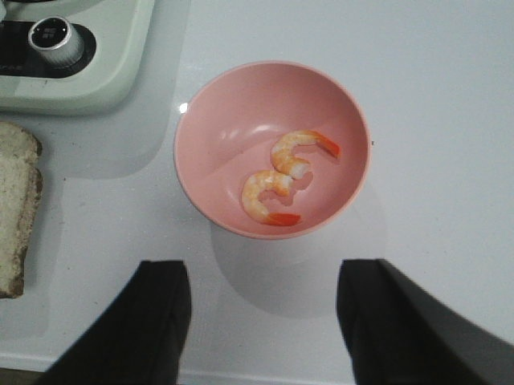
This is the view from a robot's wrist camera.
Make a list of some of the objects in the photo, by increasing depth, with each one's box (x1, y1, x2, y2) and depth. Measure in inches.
- bread slice: [0, 122, 43, 298], 11.9 in
- cooked shrimp: [242, 170, 300, 226], 12.4 in
- cooked shrimp: [271, 130, 341, 180], 12.6 in
- pink bowl: [174, 61, 370, 239], 12.6 in

